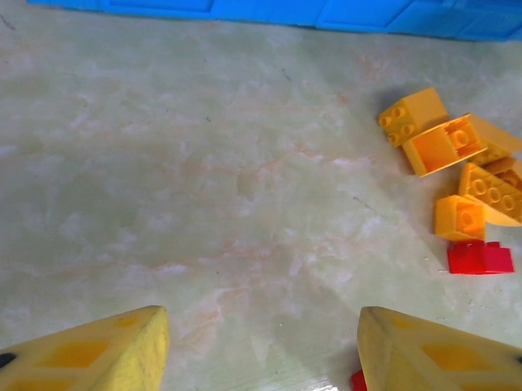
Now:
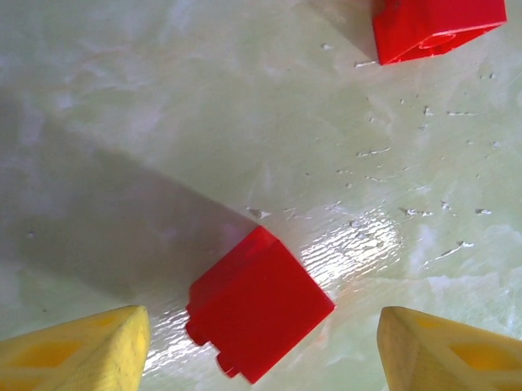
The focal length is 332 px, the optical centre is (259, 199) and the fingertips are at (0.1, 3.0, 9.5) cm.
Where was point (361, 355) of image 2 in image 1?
out of view
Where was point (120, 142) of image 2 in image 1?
[332, 284]
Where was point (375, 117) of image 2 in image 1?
[447, 299]
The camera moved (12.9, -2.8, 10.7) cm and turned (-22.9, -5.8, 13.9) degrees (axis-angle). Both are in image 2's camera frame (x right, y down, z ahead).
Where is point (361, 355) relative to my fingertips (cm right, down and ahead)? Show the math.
Same point in image 1: out of view, so can't triangulate
Depth ≈ 14.9 cm
Right of the camera = (x − centre x) × depth / focal length = (361 − 259) × 14.9 / 332 = 4.6 cm
Down from the camera = (y − centre y) × depth / focal length = (355 − 199) × 14.9 / 332 = 7.0 cm
From the fingertips = (right, down, depth) − fingertips = (4.6, 7.0, 14.9) − (0.1, 3.0, 9.5) = (4.5, 4.0, 5.4) cm
Would the fingertips close on that exact spot? no
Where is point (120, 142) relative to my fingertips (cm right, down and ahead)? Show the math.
Same point in image 1: (332, 284)
Lens distortion: small
Without the rotation = (332, 284) rotated by (22.9, 5.8, -13.9) degrees = (370, 126)
Parallax in x = 370 − 120 = 250 px
Pixels from centre = 370 − 259 = 111 px
Depth = (focal length × move right − pixels from centre × move ahead) / parallax = (332 × 12.9 − 111 × 10.7) / 250 = (4282.8 − 1187.7) / 250 = 3095.1 / 250 = 12.4 cm
Right of the camera = (x − centre x) × depth / focal length = (120 − 259) × 12.4 / 332 = -5.2 cm
Down from the camera = (y − centre y) × depth / focal length = (142 − 199) × 12.4 / 332 = -2.1 cm
From the fingertips = (right, down, depth) − fingertips = (-5.2, -2.1, 12.4) − (0.1, 3.0, 9.5) = (-5.3, -5.1, 2.9) cm
Would the fingertips close on that exact spot? no
